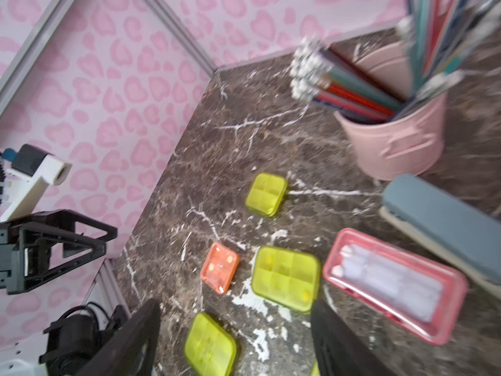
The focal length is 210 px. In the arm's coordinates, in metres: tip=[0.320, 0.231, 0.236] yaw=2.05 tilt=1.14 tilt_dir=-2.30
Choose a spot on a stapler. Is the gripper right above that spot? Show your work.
Stapler: at (456, 223)
Where the gripper would land: (351, 323)
Offset right in the picture ≈ 0.114 m
Offset up in the picture ≈ 0.067 m
Picture right, in the arm's axes = (cos(yaw), sin(yaw)) = (cos(2.05), sin(2.05)) = (-0.461, 0.887)
Picture up, in the arm's axes = (-sin(yaw), cos(yaw)) = (-0.887, -0.461)
Move = offset right × picture right + offset up × picture up = 0.114 × (-0.461, 0.887) + 0.067 × (-0.887, -0.461) = (-0.112, 0.070) m
Goal = tip + move = (0.320, 0.231) + (-0.112, 0.070) = (0.208, 0.301) m
Distance to move = √((-0.112)² + 0.070²) = 0.132 m
Lined up (within 0.02 m)? 0.132 ≥ 0.02, so no
